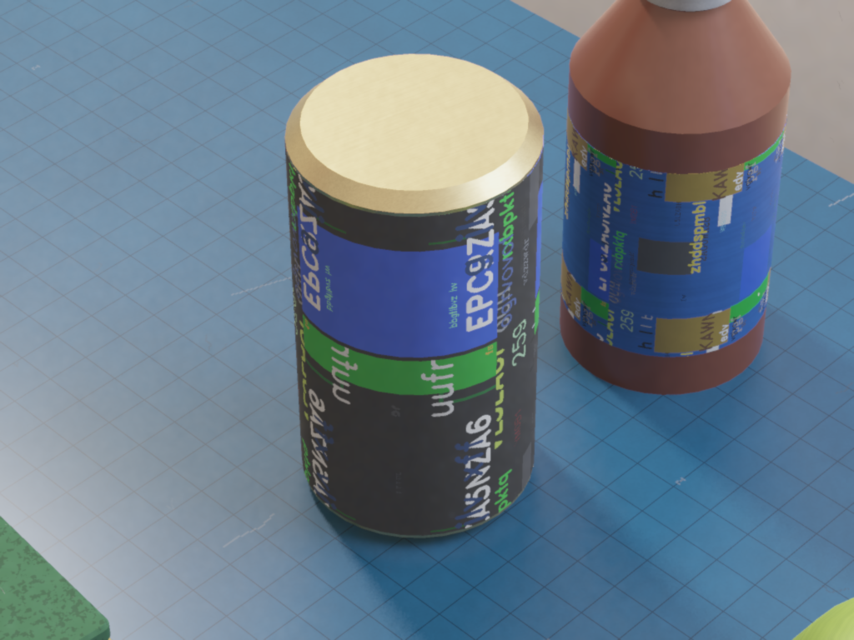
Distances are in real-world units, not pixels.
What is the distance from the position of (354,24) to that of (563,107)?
0.09 metres

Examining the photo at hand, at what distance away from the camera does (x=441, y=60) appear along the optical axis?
66.5 cm

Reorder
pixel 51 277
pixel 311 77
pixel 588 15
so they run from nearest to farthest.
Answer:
pixel 51 277 < pixel 311 77 < pixel 588 15

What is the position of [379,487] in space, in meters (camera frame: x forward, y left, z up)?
(0.687, 0.013, -0.045)

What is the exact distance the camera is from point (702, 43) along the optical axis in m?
0.68

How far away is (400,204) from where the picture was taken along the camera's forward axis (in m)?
0.62

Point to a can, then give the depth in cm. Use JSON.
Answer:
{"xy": [415, 291], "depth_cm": 63.9}

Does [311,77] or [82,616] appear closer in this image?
[82,616]

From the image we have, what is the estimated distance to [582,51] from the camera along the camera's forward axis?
2.310 ft

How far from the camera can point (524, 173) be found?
0.63 m

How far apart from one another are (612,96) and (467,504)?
0.12 meters

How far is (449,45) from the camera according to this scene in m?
0.88

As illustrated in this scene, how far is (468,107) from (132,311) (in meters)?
0.17

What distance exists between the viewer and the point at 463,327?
25.60 inches

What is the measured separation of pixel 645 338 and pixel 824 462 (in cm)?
6.2

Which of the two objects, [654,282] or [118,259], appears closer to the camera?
[654,282]

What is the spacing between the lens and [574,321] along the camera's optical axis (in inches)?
29.53

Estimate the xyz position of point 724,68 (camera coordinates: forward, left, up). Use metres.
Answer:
(0.683, -0.080, 0.068)
